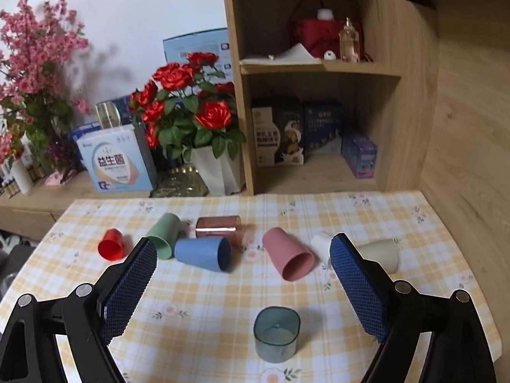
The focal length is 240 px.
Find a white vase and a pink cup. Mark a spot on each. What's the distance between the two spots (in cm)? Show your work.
White vase: pixel (222, 174), depth ≈ 67.4 cm
Pink cup: pixel (293, 253), depth ≈ 40.0 cm
Gap across the image ≈ 20.2 cm
Depth gap = 67.4 - 40.0 = 27.4 cm
Straight-line distance = √(gap across the image² + depth gap²) = √(20.2² + 27.4²) = 34.0 cm
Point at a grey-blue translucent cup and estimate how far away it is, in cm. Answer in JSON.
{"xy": [278, 324], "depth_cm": 33.3}
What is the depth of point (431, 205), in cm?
53.0
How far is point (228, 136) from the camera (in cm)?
56.2
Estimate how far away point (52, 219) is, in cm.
81.8
